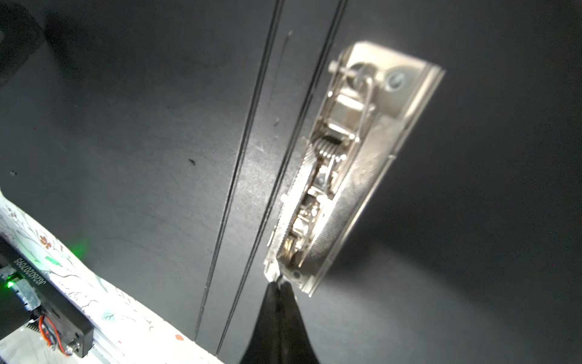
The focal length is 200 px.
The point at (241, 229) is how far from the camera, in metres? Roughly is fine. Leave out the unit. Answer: 0.11
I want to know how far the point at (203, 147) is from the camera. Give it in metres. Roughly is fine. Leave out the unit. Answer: 0.10
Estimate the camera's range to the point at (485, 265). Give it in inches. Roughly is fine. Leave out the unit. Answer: 3
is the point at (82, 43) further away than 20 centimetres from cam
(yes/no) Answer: no
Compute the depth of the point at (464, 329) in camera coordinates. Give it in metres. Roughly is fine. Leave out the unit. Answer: 0.08
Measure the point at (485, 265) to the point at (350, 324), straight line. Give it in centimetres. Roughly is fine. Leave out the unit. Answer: 6
